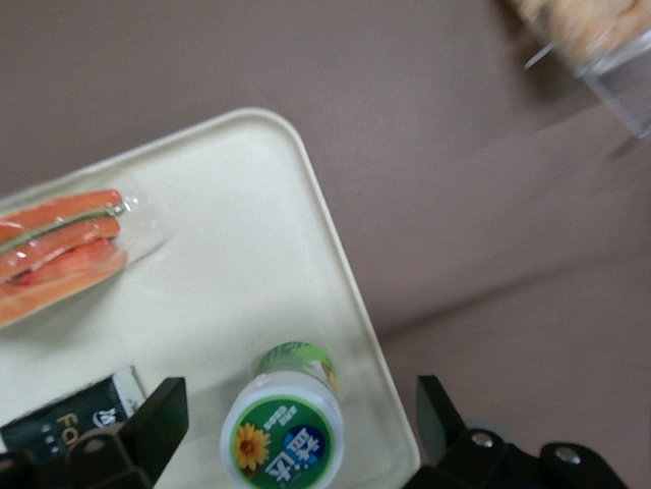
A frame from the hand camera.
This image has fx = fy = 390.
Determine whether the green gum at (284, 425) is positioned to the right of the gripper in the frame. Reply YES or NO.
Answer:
NO
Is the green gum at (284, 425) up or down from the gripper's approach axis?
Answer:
Go down.
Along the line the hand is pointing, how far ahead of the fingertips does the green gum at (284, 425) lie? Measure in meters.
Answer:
Close to 0.010 m.
